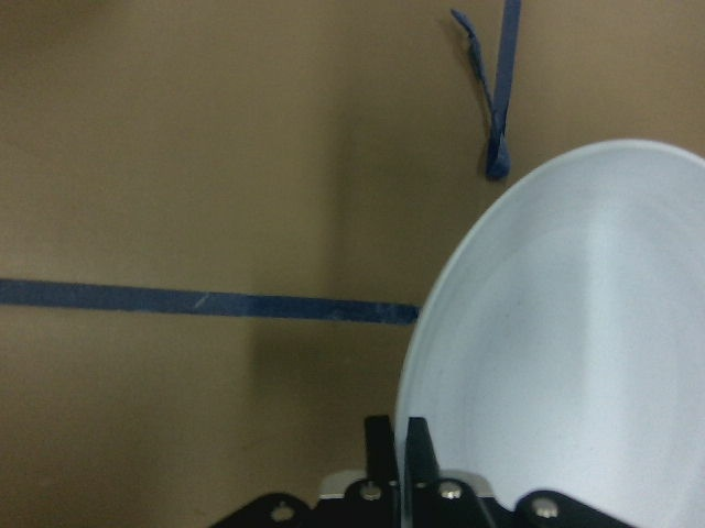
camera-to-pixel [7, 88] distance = 19.5 cm
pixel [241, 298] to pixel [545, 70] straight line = 19.8 cm
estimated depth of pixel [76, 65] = 20.2 cm
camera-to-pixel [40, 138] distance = 19.9 cm
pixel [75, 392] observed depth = 20.7 cm
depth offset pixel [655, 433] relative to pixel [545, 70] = -5.3 cm
